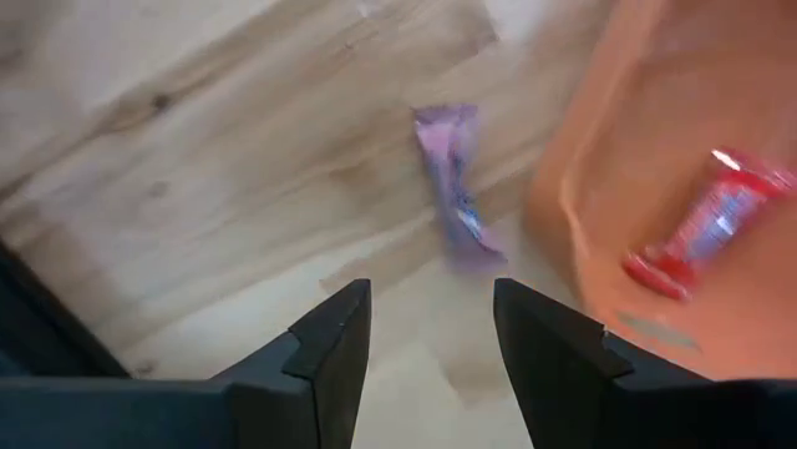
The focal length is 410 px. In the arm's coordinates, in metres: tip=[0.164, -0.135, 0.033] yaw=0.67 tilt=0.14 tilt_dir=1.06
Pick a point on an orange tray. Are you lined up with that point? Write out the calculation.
Orange tray: at (648, 150)
Spot straight below the gripper: (410, 237)
Offset right in the image ≈ 0.090 m
Offset up in the image ≈ 0.033 m
Image right, in the arm's axes = (cos(yaw), sin(yaw)) = (cos(0.67), sin(0.67)) = (0.784, 0.621)
Image up, in the arm's axes = (-sin(yaw), cos(yaw)) = (-0.621, 0.784)
Move = offset right × image right + offset up × image up = 0.090 × (0.784, 0.621) + 0.033 × (-0.621, 0.784) = (0.050, 0.082) m
Goal = tip + move = (0.164, -0.135) + (0.050, 0.082) = (0.214, -0.053) m
Length of the move = √(0.050² + 0.082²) = 0.096 m
Lined up (within 0.02 m)? 0.096 ≥ 0.02, so no
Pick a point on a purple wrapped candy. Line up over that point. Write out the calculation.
Purple wrapped candy: at (451, 187)
Spot straight below the gripper: (410, 237)
Offset right in the image ≈ 0.016 m
Offset up in the image ≈ 0.019 m
Image right, in the arm's axes = (cos(yaw), sin(yaw)) = (cos(0.67), sin(0.67)) = (0.784, 0.621)
Image up, in the arm's axes = (-sin(yaw), cos(yaw)) = (-0.621, 0.784)
Move = offset right × image right + offset up × image up = 0.016 × (0.784, 0.621) + 0.019 × (-0.621, 0.784) = (0.001, 0.025) m
Goal = tip + move = (0.164, -0.135) + (0.001, 0.025) = (0.165, -0.110) m
Length of the move = √(0.001² + 0.025²) = 0.025 m
Lined up to begin with (within 0.02 m)? 0.025 ≥ 0.02, so no
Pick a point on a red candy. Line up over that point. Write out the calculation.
Red candy: at (697, 227)
Spot straight below the gripper: (410, 237)
Offset right in the image ≈ 0.108 m
Offset up in the image ≈ 0.005 m
Image right, in the arm's axes = (cos(yaw), sin(yaw)) = (cos(0.67), sin(0.67)) = (0.784, 0.621)
Image up, in the arm's axes = (-sin(yaw), cos(yaw)) = (-0.621, 0.784)
Move = offset right × image right + offset up × image up = 0.108 × (0.784, 0.621) + 0.005 × (-0.621, 0.784) = (0.082, 0.071) m
Goal = tip + move = (0.164, -0.135) + (0.082, 0.071) = (0.246, -0.064) m
Length of the move = √(0.082² + 0.071²) = 0.108 m
Lined up to begin with (within 0.02 m)? 0.108 ≥ 0.02, so no
